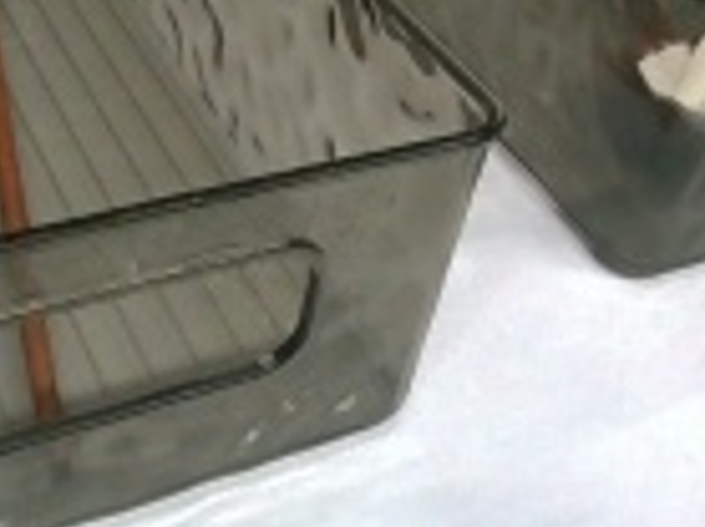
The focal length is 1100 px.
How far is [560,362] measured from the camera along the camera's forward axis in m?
0.256

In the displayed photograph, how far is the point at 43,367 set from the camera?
0.220 meters

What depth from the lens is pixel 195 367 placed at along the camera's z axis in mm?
232

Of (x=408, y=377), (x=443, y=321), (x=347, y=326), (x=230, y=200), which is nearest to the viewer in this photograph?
(x=230, y=200)

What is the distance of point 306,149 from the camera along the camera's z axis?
253mm

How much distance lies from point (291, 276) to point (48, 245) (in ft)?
0.364

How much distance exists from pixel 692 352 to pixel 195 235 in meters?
0.148

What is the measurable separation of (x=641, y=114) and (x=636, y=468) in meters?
0.080

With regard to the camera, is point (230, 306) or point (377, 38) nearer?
point (377, 38)

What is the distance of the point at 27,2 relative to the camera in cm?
32.0

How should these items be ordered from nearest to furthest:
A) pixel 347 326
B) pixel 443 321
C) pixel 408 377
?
pixel 347 326 → pixel 408 377 → pixel 443 321

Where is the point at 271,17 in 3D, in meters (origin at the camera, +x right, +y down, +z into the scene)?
(-0.019, -0.058, 0.253)

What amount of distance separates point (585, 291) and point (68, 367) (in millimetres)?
126

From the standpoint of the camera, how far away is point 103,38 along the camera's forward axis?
0.313 metres

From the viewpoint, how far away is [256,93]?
26.9 centimetres

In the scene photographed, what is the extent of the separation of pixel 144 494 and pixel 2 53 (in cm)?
15.1

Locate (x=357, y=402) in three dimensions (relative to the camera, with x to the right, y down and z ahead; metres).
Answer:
(0.001, 0.027, 0.219)

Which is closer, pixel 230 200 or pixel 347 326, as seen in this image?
pixel 230 200

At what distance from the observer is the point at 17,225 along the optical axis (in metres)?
0.250

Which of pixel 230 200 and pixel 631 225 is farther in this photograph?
pixel 631 225

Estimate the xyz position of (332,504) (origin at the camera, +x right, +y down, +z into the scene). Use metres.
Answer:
(-0.004, 0.046, 0.216)

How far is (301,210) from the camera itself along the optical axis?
170 mm

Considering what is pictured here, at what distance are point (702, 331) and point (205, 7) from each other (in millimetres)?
149
